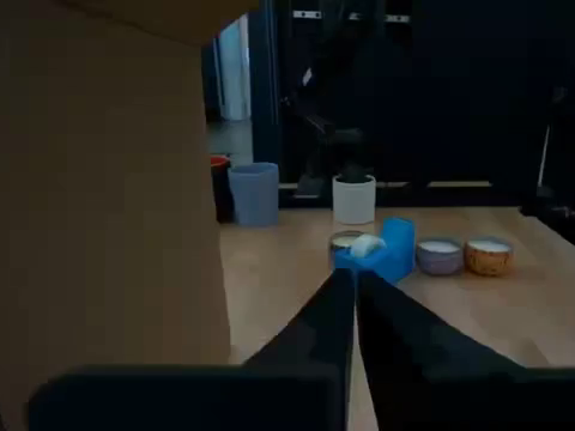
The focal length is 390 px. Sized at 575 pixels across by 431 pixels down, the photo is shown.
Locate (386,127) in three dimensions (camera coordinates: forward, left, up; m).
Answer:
(0.930, -0.242, 0.214)

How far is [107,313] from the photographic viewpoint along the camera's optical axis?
17.5 cm

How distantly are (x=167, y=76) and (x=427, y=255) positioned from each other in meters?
0.39

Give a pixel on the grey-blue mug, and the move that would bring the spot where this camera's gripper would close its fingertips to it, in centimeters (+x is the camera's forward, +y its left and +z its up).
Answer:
(253, 195), offset (56.7, 7.6, 5.4)

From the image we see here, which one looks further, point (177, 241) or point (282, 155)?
point (282, 155)

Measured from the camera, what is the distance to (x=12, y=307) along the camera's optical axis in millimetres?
131

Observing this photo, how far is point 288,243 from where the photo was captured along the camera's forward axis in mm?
620

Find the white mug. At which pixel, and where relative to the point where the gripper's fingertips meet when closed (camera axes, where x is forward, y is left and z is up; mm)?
(353,199), offset (553, -96, 48)

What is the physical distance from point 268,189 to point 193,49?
17.15 inches

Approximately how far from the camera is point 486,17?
0.81 meters

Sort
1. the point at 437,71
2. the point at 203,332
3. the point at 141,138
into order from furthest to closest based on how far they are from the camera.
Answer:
1. the point at 437,71
2. the point at 203,332
3. the point at 141,138

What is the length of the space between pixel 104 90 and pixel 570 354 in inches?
16.41

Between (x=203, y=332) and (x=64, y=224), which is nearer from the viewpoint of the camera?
(x=64, y=224)

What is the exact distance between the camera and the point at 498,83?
0.83 meters

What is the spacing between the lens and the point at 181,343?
0.25m

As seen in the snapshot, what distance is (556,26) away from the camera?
0.78 meters

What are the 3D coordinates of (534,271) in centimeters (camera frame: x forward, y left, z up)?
(48.2, -32.6, -7.4)

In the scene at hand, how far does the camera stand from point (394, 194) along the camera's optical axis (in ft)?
2.59

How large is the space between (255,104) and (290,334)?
106.6 centimetres
